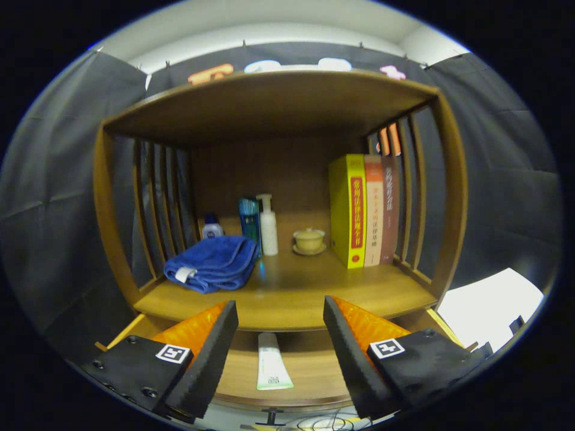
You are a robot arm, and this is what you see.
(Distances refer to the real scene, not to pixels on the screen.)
**Tell me how far it is between the point at [414, 249] and the point at [210, 242].**
Around 42.7 cm.

**the depth at the saucer seen at [309, 251]?**
It's about 49.2 cm away.

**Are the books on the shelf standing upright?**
Yes, the books are standing upright on the right side of the shelf.

**Give the depth of the point at [179, 316] relative to the camera.**
About 23.8 cm from the camera.

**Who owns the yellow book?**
I can't tell from the photo.

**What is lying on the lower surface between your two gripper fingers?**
It is a white squeeze tube with a greenish end.

**I need the actual distance from the saucer seen at [309, 251] to the folded blue towel seen at [214, 264], not the on-screen one.**
Around 24.5 cm, point to point.

